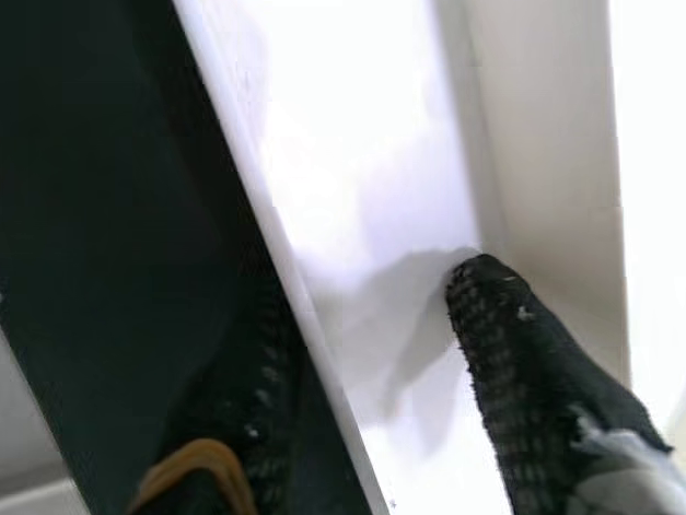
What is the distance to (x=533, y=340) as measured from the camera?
0.07 m

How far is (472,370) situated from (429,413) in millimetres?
36

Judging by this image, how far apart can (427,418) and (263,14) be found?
0.10 m

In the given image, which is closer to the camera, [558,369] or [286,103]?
[558,369]

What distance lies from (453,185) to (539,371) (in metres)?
0.05

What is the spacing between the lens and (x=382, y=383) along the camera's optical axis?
4.23 inches

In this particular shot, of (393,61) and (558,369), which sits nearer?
(558,369)

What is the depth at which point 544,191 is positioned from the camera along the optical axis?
91mm

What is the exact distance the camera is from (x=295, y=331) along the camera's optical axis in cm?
7.7

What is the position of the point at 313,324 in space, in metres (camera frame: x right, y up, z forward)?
(-0.005, -0.012, 0.082)

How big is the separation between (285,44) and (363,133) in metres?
0.02

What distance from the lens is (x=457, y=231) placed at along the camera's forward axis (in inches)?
3.98

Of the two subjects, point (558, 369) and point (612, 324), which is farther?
point (612, 324)

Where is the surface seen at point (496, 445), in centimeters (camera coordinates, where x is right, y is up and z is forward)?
(2.5, -3.1, 7.2)

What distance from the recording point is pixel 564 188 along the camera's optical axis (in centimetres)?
8.6

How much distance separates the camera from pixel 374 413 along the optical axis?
110 mm

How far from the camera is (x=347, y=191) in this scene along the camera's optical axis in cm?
9.3

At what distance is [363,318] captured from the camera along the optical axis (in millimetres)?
100

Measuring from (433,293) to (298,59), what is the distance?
0.191 ft

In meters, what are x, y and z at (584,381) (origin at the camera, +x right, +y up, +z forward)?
(0.033, -0.017, 0.061)

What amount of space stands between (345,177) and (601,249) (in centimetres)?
5.2
